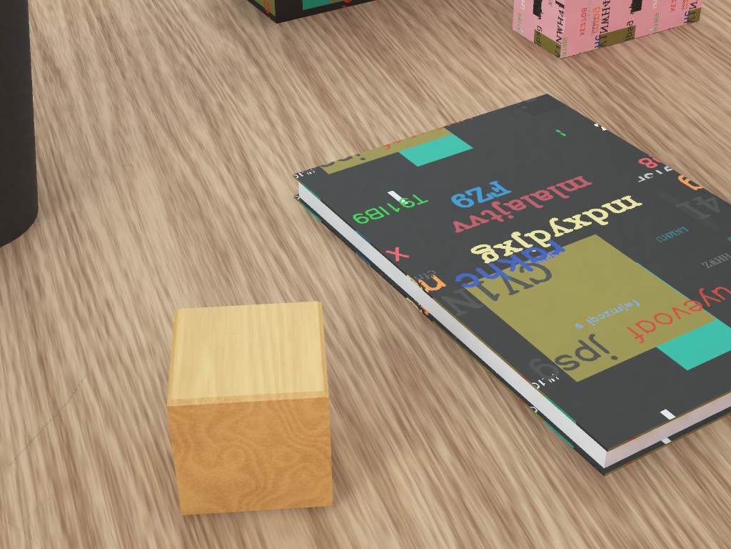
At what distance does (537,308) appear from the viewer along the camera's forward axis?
1.419ft

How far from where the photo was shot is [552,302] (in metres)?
0.435

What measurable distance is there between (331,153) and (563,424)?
196 mm

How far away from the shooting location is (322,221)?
49.9 cm

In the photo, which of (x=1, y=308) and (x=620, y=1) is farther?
(x=620, y=1)

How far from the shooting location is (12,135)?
46.7 cm

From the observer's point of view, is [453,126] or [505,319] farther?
[453,126]

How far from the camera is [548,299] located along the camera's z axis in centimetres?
43.7

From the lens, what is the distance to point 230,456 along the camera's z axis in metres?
0.356

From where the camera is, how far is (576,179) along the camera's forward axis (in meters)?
0.503

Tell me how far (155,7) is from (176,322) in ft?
1.139

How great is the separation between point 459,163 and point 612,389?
0.488ft

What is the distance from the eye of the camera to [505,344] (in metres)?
0.417

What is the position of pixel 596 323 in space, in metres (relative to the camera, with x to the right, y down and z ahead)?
(0.078, 0.016, 0.425)

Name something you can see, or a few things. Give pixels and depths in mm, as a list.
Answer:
- cube [250,408]: 347 mm

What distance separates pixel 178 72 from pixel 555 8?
185 mm

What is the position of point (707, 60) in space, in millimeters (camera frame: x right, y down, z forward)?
(167, -104, 616)

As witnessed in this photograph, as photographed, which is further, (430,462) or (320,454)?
(430,462)
